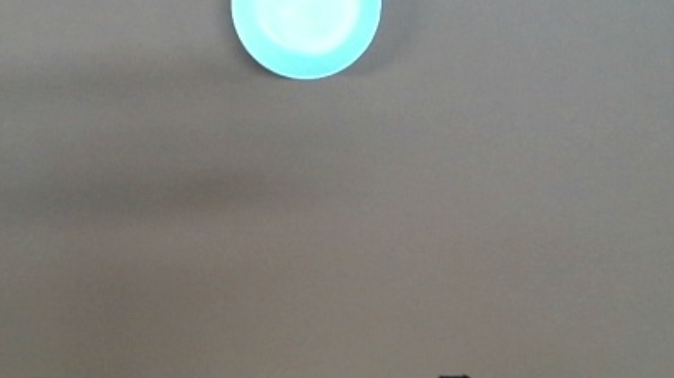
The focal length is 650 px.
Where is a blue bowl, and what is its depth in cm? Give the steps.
Position in the image: (306, 2)
Opposite edges: (232, 2), (380, 2)
Span in pixels = 380 - 232 = 148 px
True span ~ 12.2 cm
Distance = focal length * true span / span in pixels = 650 * 12.2 / 148 = 53.6 cm
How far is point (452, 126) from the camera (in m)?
0.58
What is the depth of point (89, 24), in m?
0.57
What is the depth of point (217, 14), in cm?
56.2
